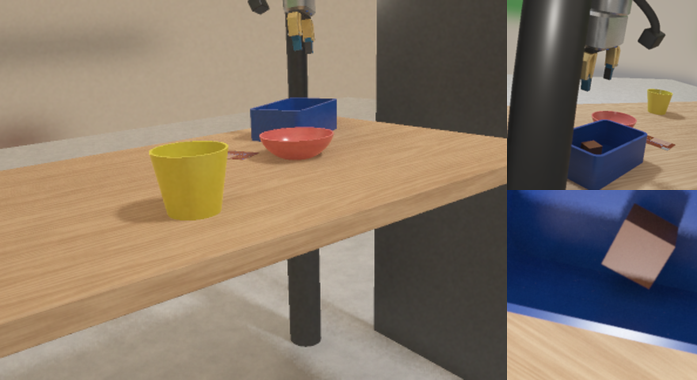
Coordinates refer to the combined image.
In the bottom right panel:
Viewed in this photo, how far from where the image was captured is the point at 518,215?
0.265m

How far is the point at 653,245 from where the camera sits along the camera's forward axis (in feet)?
0.722

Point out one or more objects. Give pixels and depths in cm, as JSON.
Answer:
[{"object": "block", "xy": [641, 246], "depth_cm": 22.2}]

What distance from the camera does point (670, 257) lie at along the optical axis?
0.254 metres

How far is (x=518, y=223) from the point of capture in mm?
268
